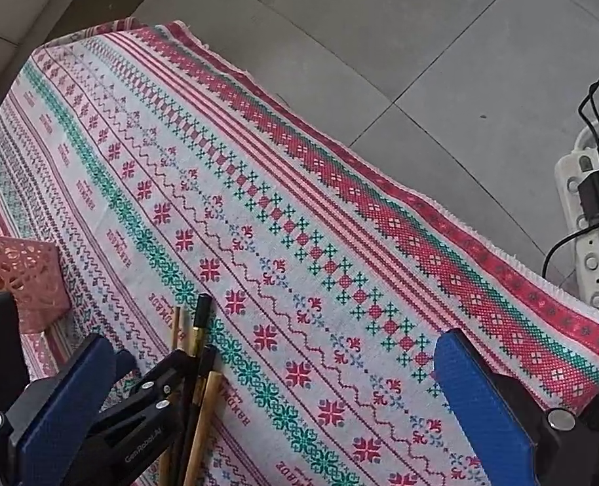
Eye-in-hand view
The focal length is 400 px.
### What is the distance between the camera and the point at <470, 421>? Measure in centimetres.
9.0 cm

### is the point at <320, 252> closer than 50 cm to the camera
Reply YES or NO.
YES

### Between the point at <320, 252> and the point at <242, 39>, what's the distance? Measure in centimetres.
52.1 cm

